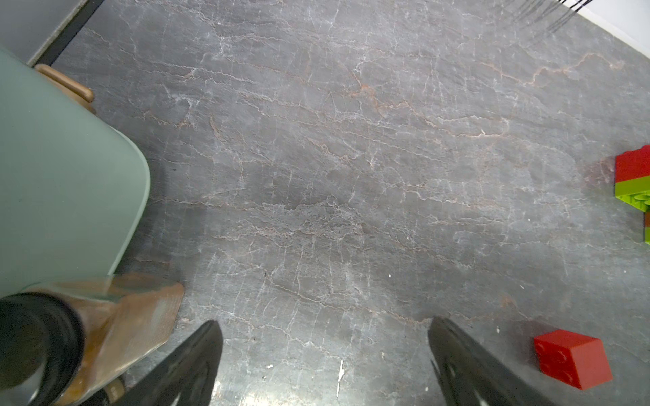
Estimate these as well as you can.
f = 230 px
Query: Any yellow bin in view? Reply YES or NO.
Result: NO
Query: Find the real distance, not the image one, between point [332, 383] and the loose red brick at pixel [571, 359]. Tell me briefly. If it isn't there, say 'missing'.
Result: Close to 21.5 cm.
